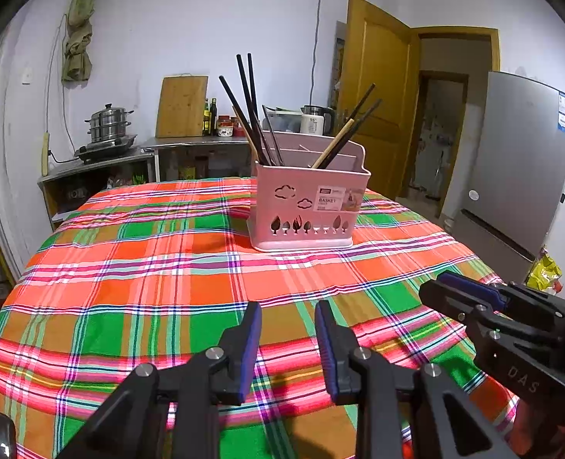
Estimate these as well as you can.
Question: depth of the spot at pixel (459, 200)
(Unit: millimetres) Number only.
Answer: 2340

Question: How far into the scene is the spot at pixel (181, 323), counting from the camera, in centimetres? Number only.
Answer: 18.2

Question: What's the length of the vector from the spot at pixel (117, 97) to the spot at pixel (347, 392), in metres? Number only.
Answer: 1.821

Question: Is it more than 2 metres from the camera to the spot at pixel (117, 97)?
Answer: no

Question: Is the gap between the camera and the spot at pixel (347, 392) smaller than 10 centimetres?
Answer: yes

